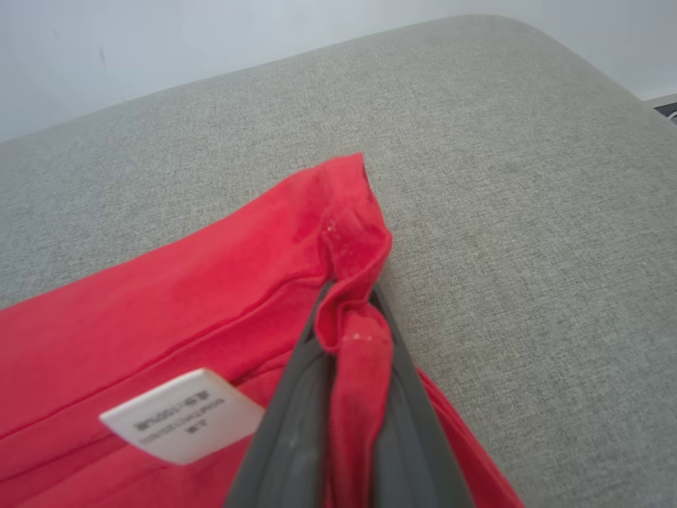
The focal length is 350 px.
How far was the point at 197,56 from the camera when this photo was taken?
0.43 m

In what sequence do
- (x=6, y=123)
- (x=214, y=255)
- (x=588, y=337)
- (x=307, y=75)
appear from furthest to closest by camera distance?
1. (x=6, y=123)
2. (x=307, y=75)
3. (x=214, y=255)
4. (x=588, y=337)

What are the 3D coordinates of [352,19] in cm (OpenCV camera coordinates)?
(1.8, -29.1, 42.1)

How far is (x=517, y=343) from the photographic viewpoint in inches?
5.05

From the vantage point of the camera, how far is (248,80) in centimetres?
28.1

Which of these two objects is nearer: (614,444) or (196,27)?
(614,444)

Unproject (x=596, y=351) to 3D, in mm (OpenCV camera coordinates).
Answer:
(96, 36, 121)

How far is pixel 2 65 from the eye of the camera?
0.40 meters

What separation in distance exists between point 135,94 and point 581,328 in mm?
532

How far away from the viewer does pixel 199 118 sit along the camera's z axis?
252mm

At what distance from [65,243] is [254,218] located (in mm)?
114

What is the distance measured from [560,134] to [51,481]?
0.28 m

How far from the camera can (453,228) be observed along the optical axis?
0.16 m

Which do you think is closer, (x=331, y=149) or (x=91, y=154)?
(x=331, y=149)

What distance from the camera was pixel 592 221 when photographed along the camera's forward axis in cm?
15.4

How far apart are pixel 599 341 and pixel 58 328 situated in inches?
8.64

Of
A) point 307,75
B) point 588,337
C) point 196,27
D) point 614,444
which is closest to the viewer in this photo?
point 614,444

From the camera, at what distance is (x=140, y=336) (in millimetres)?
139

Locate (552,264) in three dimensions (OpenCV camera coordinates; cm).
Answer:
(9.3, 0.5, 14.4)

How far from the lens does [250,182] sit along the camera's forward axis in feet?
0.65

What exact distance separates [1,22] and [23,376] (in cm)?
44.4
